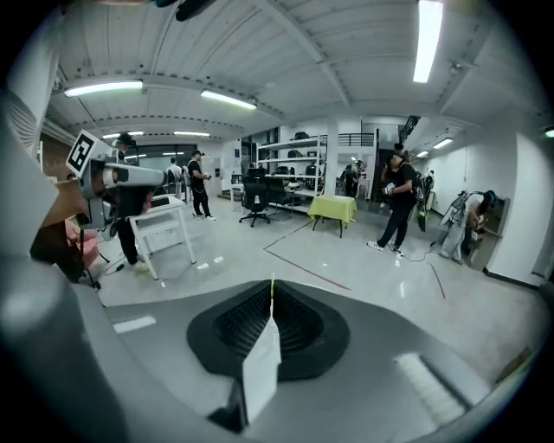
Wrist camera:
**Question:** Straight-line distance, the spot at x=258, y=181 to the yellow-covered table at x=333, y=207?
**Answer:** 4.6 feet

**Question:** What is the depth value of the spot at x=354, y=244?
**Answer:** 6.2 feet

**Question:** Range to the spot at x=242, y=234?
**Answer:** 7.4 feet

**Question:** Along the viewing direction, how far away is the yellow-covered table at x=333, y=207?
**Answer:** 6.6 feet

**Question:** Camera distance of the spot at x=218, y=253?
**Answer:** 5.6 feet

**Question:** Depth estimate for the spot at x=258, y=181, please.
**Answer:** 7.7 feet

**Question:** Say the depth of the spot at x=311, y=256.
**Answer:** 5.5 feet

